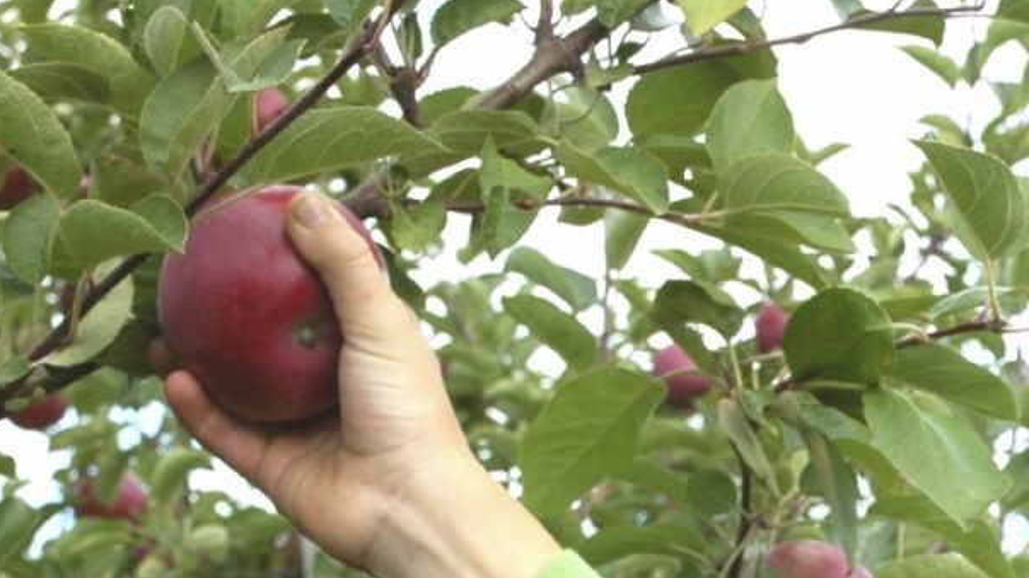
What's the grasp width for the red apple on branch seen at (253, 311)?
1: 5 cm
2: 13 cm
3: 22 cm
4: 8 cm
4
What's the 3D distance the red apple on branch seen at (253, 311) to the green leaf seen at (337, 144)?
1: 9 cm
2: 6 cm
2
